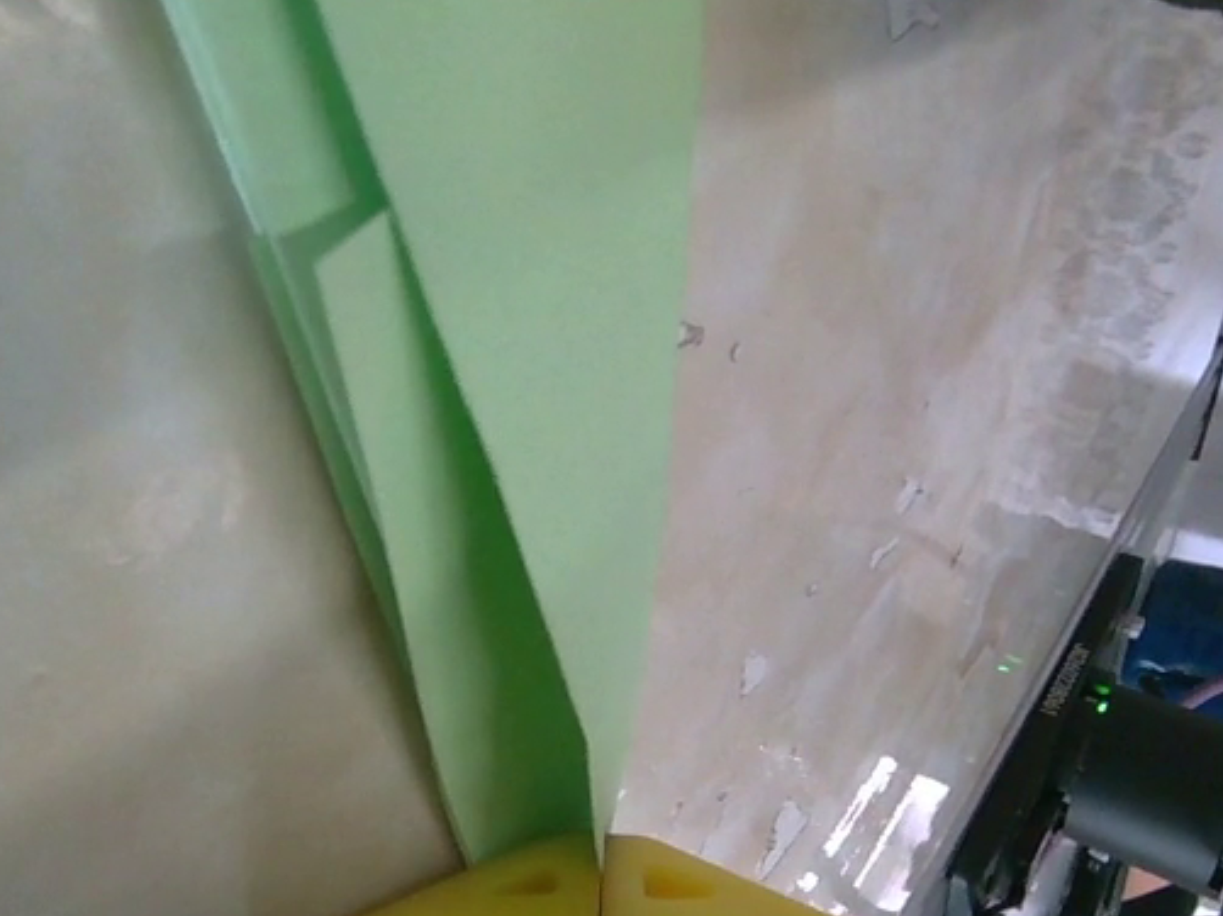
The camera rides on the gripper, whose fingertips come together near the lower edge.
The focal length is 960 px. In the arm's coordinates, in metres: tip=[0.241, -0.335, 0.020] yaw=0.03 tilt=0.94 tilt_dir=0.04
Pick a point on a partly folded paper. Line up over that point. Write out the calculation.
Partly folded paper: at (539, 237)
Going straight down, the gripper lands at: (556, 861)
Offset right in the picture ≈ -0.007 m
Offset up in the picture ≈ 0.062 m
Picture right, in the arm's axes = (cos(yaw), sin(yaw)) = (cos(0.03), sin(0.03)) = (1.000, 0.030)
Picture up, in the arm's axes = (-sin(yaw), cos(yaw)) = (-0.030, 1.000)
Move = offset right × picture right + offset up × picture up = -0.007 × (1.000, 0.030) + 0.062 × (-0.030, 1.000) = (-0.009, 0.062) m
Target = tip + move = (0.241, -0.335) + (-0.009, 0.062) = (0.232, -0.273) m
Length of the move = √((-0.009)² + 0.062²) = 0.063 m
Lined up before moving (within 0.02 m)? 0.063 ≥ 0.02, so no
